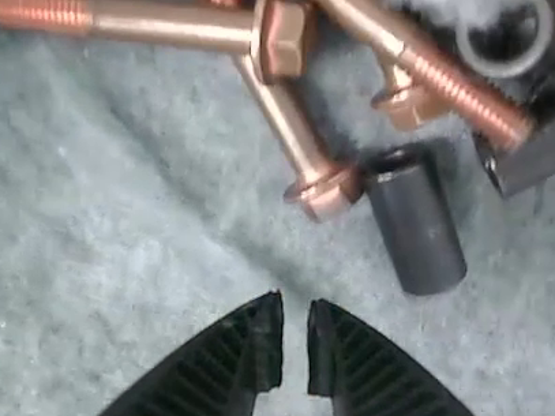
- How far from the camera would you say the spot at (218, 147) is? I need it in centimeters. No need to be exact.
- About 16 centimeters
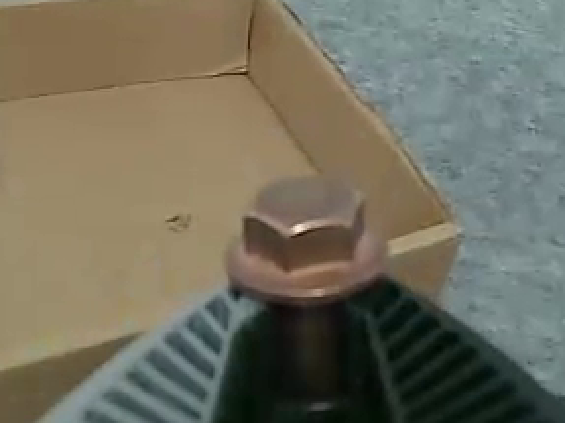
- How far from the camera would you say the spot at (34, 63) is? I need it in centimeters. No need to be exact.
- About 32 centimeters
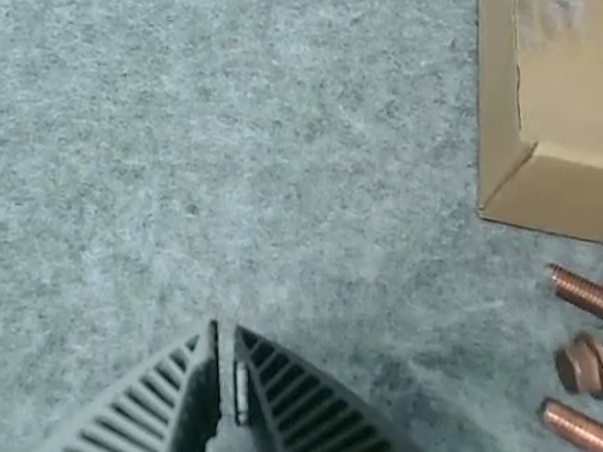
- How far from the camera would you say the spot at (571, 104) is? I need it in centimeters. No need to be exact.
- About 26 centimeters
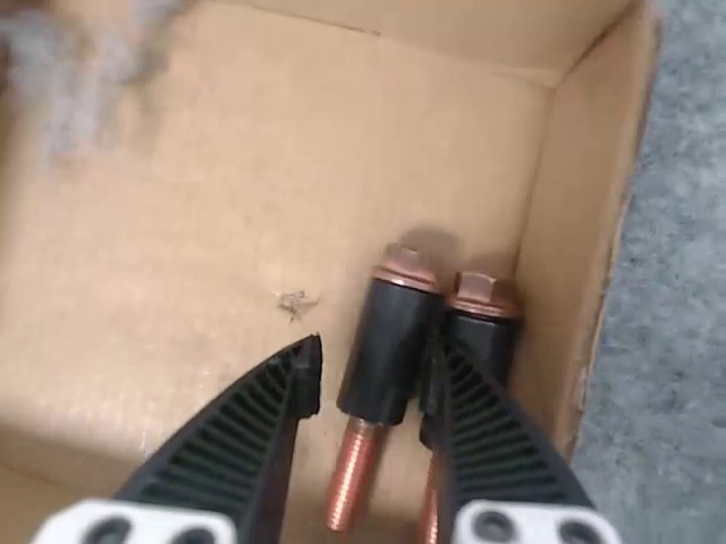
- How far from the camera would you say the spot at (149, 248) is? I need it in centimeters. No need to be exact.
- About 15 centimeters
